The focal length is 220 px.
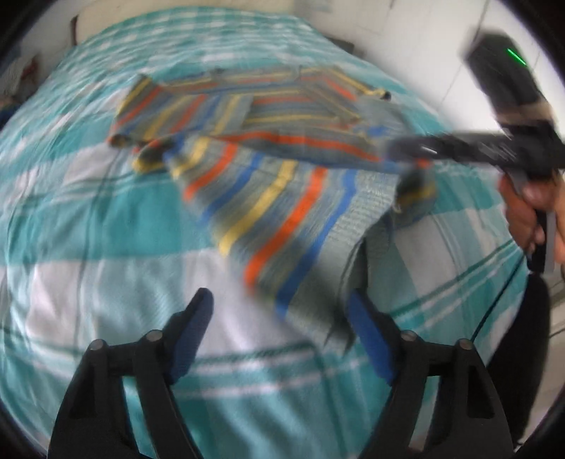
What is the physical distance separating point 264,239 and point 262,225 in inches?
0.41

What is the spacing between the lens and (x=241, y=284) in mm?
138

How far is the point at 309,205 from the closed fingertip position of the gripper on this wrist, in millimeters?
58

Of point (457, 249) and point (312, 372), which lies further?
point (457, 249)

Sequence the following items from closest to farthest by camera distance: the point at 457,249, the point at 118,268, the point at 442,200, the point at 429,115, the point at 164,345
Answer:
the point at 164,345
the point at 118,268
the point at 457,249
the point at 442,200
the point at 429,115

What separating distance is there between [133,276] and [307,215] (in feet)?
0.42

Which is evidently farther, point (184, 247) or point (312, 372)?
point (184, 247)

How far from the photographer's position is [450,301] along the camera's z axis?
0.485 ft

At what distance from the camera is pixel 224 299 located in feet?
0.43

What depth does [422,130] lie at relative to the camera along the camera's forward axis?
1.058 feet

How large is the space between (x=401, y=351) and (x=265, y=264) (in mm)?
84

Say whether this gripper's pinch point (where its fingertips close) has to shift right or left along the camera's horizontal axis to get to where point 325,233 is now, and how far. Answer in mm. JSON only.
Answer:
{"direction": "right", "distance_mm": 28}

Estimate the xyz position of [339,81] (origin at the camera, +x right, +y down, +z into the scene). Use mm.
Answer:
(114, -287, 328)

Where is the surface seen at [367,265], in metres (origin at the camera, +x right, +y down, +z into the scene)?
(0.052, 0.019, 0.120)

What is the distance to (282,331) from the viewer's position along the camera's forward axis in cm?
12.5

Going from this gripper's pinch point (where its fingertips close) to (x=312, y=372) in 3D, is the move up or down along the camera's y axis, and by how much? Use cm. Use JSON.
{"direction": "down", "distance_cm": 5.1}

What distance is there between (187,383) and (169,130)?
0.815 ft

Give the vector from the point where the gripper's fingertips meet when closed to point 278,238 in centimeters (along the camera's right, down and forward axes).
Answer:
(0.0, -3.1, 0.3)

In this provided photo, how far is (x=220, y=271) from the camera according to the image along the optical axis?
0.461 feet

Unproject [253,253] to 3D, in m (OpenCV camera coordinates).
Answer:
(-0.015, 0.012, 0.126)

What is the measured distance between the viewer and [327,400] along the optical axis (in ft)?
0.34

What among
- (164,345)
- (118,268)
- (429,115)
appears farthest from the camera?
(429,115)

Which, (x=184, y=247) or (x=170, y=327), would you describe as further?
(x=184, y=247)

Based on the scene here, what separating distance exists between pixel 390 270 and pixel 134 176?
24.1 centimetres

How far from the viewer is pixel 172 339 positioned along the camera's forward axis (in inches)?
2.72

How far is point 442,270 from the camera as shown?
0.16m

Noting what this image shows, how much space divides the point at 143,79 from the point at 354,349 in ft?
1.31
